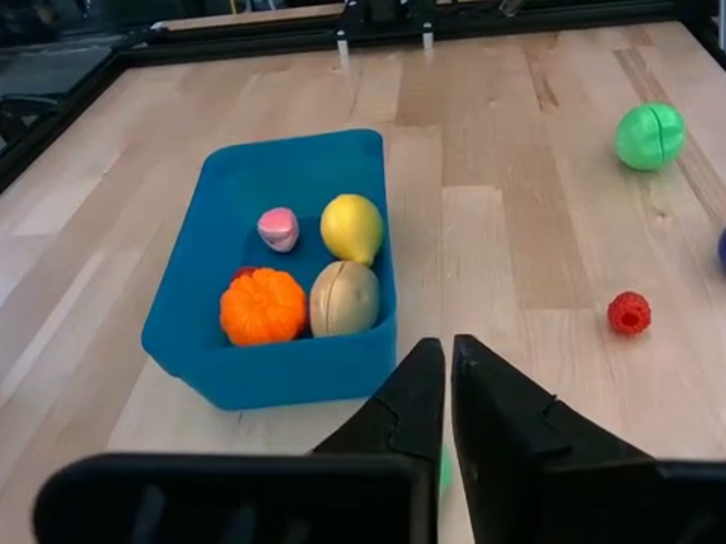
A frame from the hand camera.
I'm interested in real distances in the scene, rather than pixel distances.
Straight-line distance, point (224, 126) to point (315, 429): 15 in.
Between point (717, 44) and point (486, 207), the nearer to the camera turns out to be point (486, 207).
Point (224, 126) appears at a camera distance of 21 in.
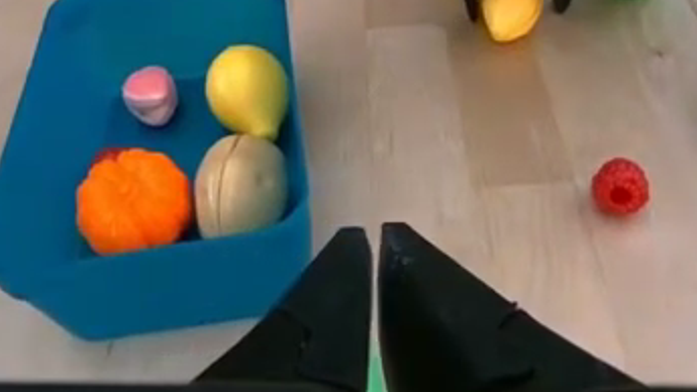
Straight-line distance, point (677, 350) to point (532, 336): 8 in.
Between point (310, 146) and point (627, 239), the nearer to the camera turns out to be point (627, 239).
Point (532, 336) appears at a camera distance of 3 in.
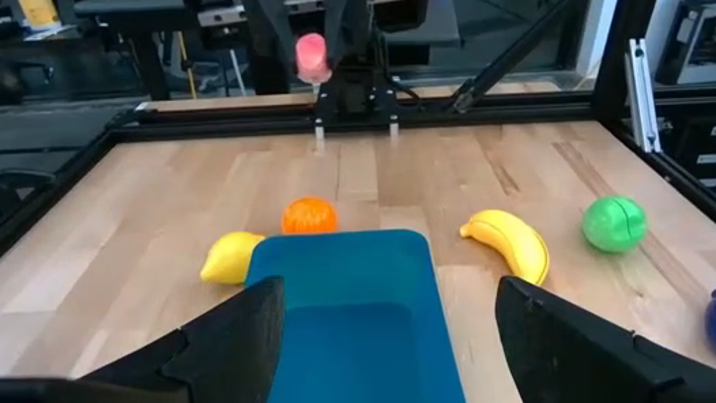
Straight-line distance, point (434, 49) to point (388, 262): 26 in.
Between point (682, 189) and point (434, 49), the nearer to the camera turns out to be point (682, 189).
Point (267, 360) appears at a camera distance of 3 in.
